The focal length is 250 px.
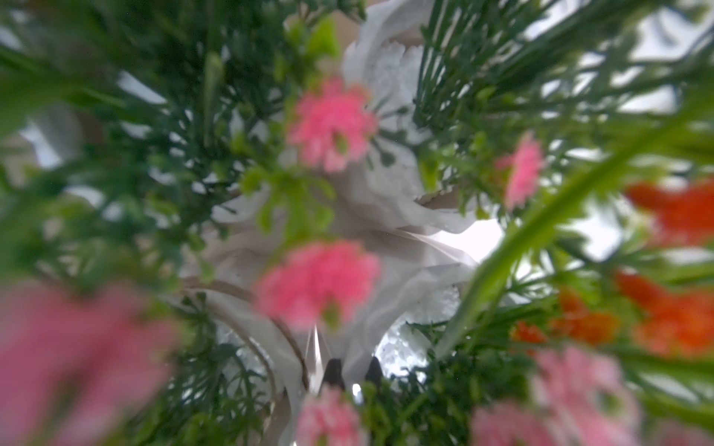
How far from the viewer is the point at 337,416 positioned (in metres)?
0.066

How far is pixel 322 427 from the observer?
0.204ft

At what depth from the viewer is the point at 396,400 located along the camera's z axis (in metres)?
0.080

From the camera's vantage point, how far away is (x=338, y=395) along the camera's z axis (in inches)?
2.91

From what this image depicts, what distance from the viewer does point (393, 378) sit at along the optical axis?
90 mm
